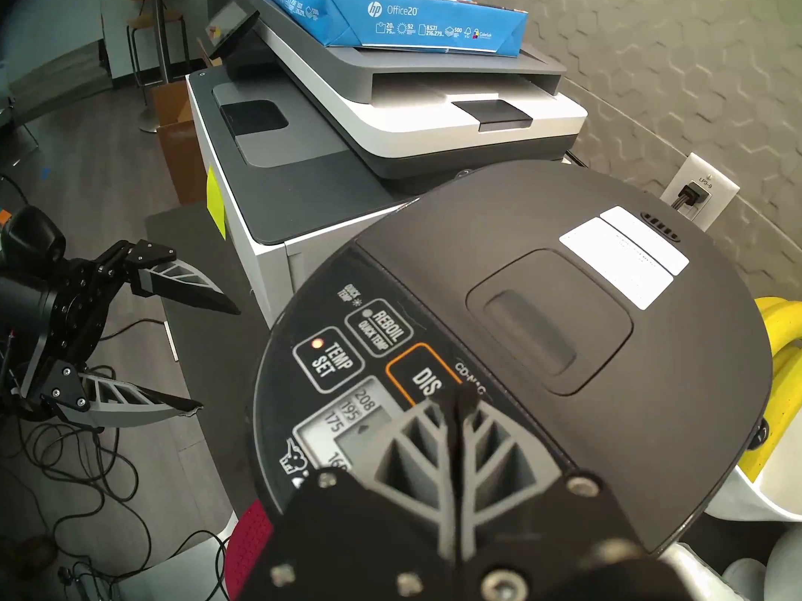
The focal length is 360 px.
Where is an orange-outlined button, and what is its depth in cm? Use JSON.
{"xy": [412, 362], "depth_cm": 12.7}
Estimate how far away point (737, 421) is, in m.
0.143
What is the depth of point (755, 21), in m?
0.291
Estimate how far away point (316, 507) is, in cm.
6.7
